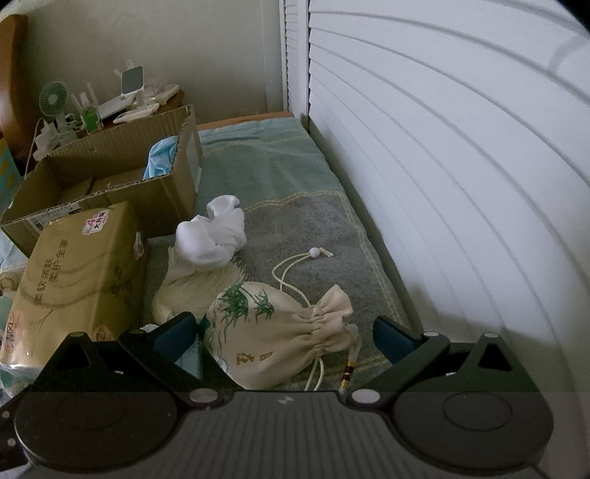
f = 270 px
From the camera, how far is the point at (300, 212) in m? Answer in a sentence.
I'd say 0.232 m.
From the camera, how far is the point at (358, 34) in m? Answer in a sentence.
I'd say 0.175 m.
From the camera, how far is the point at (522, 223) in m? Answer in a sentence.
I'd say 0.082 m.
